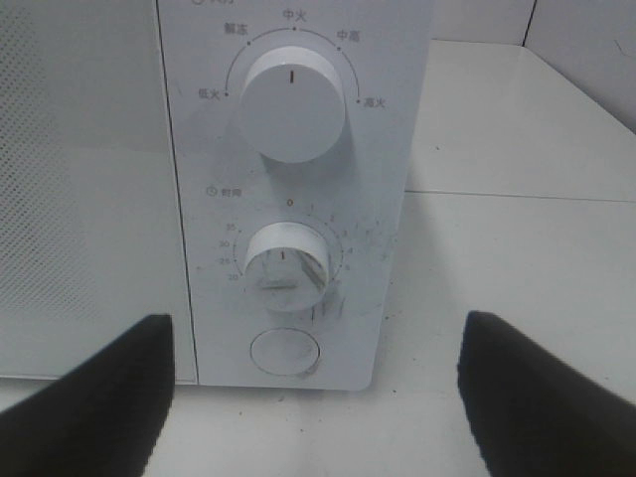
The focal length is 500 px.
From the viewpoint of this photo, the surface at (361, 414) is 283 mm away.
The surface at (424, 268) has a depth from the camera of 399 mm.
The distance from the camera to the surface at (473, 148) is 599 mm.
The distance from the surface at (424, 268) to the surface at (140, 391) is 325 mm.
